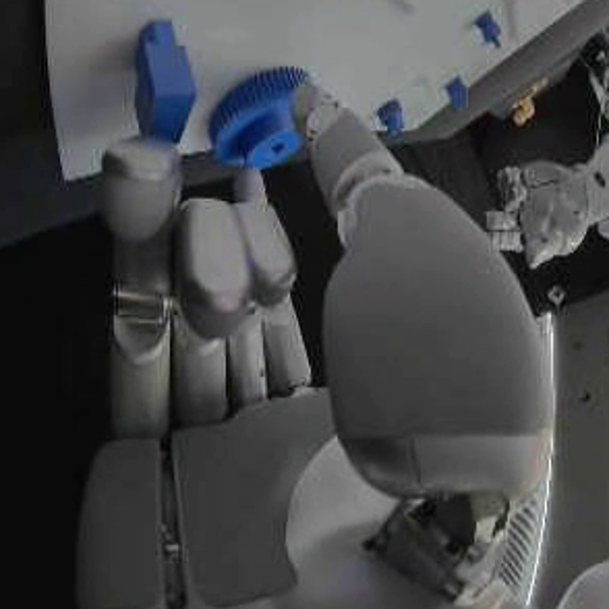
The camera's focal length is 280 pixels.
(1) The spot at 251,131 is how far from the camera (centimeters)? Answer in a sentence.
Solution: The range from the camera to the spot at 251,131 is 12.9 centimeters.
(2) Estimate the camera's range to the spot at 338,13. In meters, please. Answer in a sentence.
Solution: The spot at 338,13 sits 0.096 meters from the camera.
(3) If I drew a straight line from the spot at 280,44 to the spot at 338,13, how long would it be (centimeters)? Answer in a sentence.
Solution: The real-world distance between the spot at 280,44 and the spot at 338,13 is approximately 3.0 centimeters.
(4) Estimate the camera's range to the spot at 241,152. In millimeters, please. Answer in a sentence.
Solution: The distance from the camera to the spot at 241,152 is 140 millimeters.
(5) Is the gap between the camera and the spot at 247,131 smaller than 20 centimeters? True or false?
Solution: true
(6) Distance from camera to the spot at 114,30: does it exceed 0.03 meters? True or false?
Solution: true
